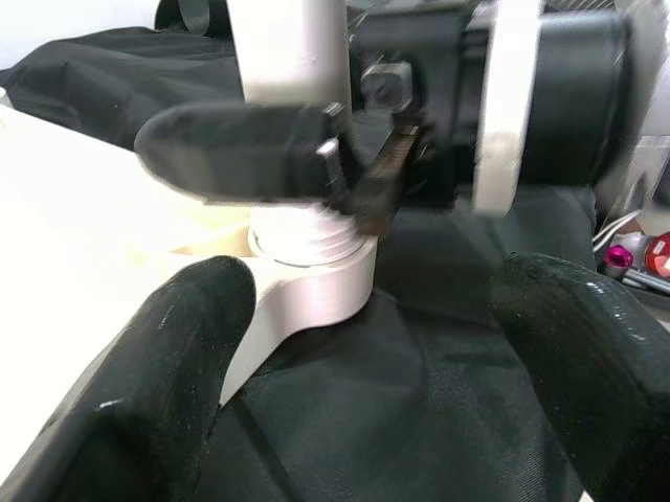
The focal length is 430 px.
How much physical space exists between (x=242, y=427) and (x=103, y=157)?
0.178 meters

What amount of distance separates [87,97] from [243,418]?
1.054 feet

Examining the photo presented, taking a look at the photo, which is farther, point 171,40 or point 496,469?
point 171,40

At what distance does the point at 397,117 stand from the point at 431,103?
1.1cm

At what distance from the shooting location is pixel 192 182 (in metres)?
0.124

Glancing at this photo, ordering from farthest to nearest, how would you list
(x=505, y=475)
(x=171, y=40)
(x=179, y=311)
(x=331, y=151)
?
(x=171, y=40)
(x=505, y=475)
(x=331, y=151)
(x=179, y=311)

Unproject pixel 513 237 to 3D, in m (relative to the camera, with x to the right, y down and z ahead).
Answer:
(0.093, -0.006, 0.226)

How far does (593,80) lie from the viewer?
97mm

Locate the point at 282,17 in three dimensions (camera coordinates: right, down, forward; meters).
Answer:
(-0.016, -0.068, 0.125)

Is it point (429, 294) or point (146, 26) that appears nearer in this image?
point (429, 294)

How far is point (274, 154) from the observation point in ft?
0.363

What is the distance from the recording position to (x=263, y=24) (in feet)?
0.419

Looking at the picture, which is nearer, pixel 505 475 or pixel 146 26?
pixel 505 475

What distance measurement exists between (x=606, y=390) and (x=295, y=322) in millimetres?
137

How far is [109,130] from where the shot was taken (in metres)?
0.325

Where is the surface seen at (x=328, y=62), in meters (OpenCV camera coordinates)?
(-0.003, -0.058, 0.132)

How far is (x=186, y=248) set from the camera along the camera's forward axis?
187mm

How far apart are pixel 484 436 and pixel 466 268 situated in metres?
0.085

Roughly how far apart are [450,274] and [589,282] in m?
0.136

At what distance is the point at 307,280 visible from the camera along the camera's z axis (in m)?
0.175

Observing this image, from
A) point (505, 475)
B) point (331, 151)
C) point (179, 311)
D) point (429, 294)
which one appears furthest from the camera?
point (429, 294)

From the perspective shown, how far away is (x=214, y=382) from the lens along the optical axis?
0.250ft

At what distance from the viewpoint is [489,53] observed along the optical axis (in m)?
0.099
